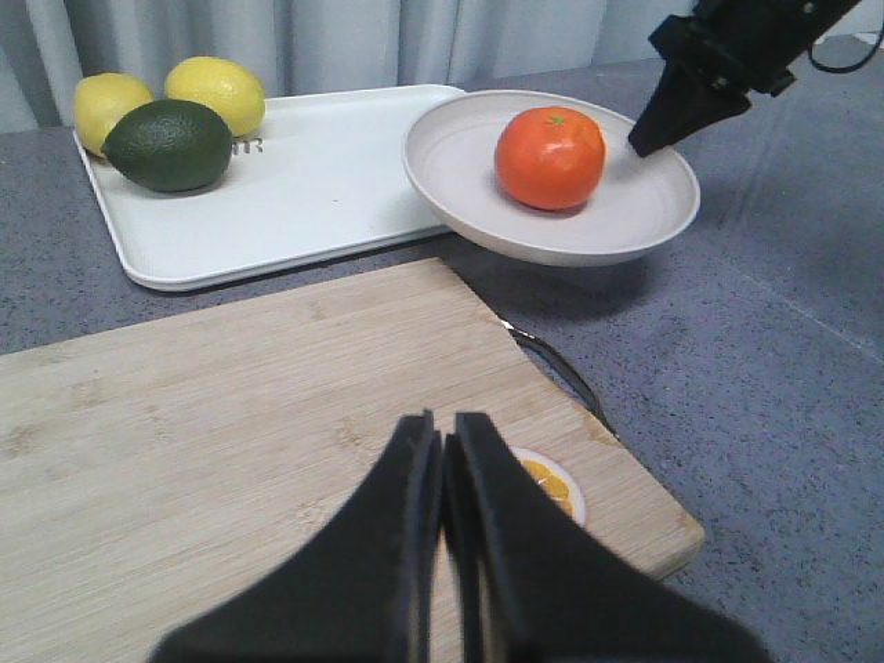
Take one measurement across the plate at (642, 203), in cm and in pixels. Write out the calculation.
True size ≈ 19.1 cm
Edges: (404, 152), (697, 207)
Apparent size = √((697 - 404)² + (207 - 152)²) = 298 px
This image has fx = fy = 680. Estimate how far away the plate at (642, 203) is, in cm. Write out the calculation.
Depth = focal length × true size / apparent size = 680 × 19.1 / 298 = 43.6 cm
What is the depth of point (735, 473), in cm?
34.7
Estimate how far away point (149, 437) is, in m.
0.311
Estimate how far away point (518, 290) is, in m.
0.461
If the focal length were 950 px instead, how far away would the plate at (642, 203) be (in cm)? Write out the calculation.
Depth = focal length × true size / apparent size = 950 × 19.1 / 298 = 60.9 cm
